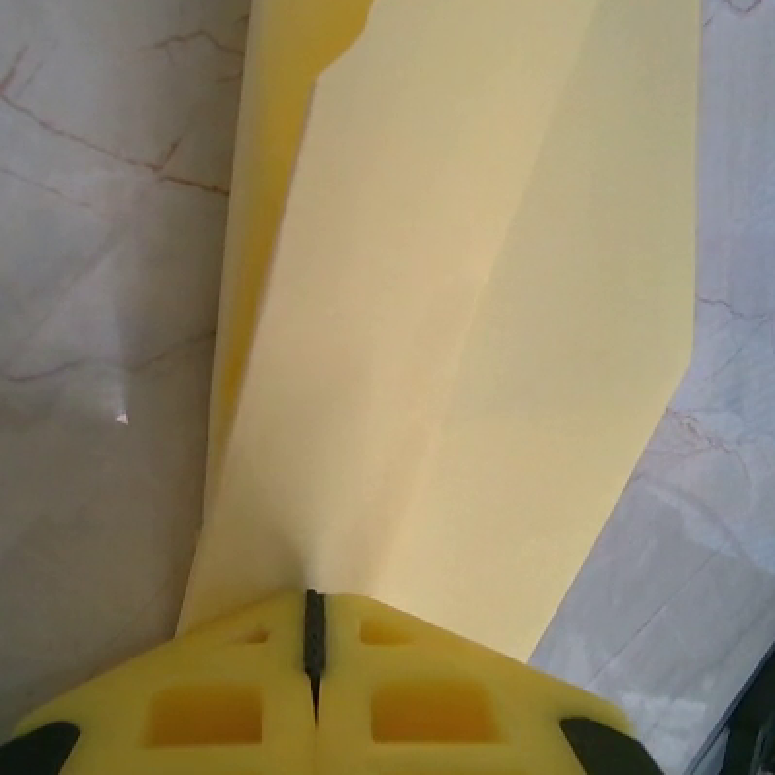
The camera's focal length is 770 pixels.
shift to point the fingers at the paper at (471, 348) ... 2.2 centimetres right / 2.6 centimetres up
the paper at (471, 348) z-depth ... 10.5 centimetres
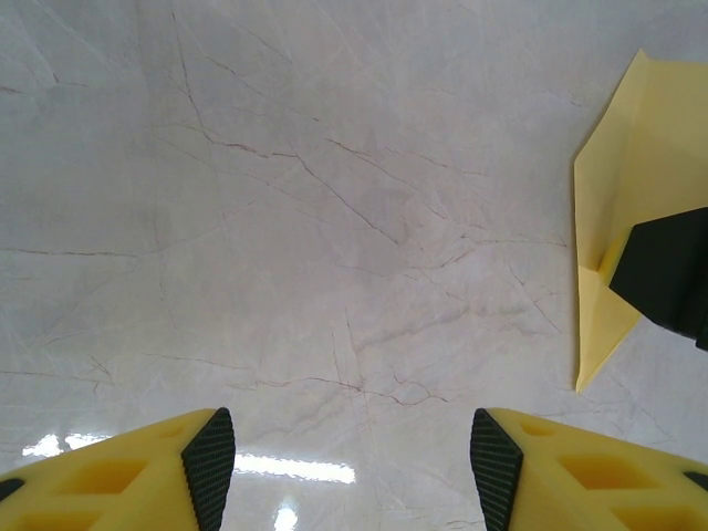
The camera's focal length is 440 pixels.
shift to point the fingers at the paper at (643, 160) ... 18.4 centimetres right / 1.4 centimetres up
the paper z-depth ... 26.8 centimetres
